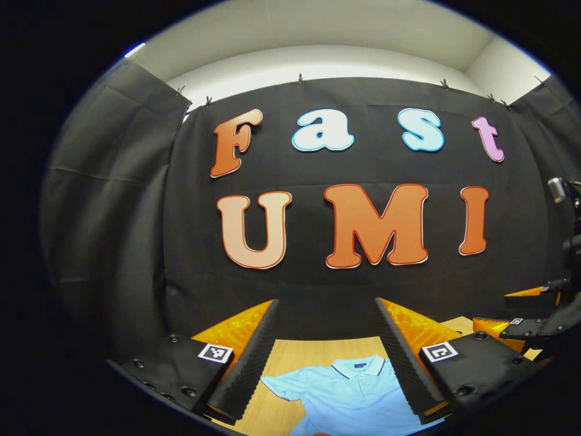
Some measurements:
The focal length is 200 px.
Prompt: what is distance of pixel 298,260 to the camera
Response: 68.8 centimeters

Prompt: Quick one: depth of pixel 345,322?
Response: 62.9 centimeters

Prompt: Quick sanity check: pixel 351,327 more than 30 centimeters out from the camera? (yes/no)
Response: Yes

